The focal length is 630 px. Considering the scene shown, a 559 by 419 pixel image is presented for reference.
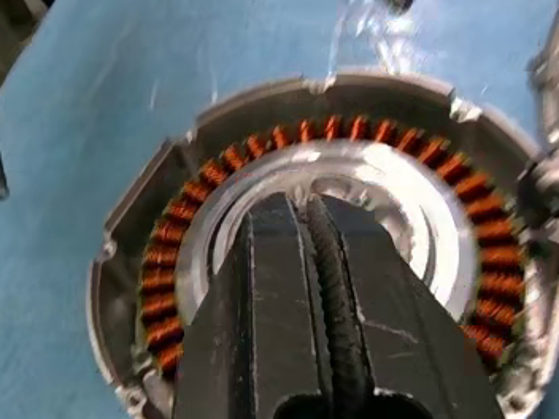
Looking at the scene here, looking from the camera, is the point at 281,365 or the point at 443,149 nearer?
the point at 281,365

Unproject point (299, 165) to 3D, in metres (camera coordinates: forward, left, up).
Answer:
(0.141, -0.004, 0.010)

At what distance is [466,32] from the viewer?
0.211m

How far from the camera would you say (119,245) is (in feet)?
0.443

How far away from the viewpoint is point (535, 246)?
12.2 cm

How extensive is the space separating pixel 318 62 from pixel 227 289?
0.155m

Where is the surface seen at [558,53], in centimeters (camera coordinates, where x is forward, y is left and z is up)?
(13.1, -5.7, 3.2)

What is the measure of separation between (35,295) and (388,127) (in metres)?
0.106

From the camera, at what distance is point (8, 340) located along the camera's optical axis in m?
0.165

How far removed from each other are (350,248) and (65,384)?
0.338 feet

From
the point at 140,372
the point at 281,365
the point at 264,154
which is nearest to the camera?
the point at 281,365

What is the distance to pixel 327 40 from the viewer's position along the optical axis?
22.3cm

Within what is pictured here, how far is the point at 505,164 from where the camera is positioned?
0.132m

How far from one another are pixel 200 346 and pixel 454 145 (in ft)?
0.297

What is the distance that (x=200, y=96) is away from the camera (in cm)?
21.6

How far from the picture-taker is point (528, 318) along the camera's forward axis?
0.115m

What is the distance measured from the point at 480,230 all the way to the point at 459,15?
0.118 metres

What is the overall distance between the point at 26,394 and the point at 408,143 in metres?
0.109

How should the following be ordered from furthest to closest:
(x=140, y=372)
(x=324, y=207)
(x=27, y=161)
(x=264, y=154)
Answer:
(x=27, y=161), (x=264, y=154), (x=140, y=372), (x=324, y=207)

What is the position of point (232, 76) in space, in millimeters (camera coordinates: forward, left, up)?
(219, 17, 47)

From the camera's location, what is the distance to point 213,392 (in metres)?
0.063

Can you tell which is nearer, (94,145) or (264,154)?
(264,154)

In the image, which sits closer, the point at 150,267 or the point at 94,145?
the point at 150,267
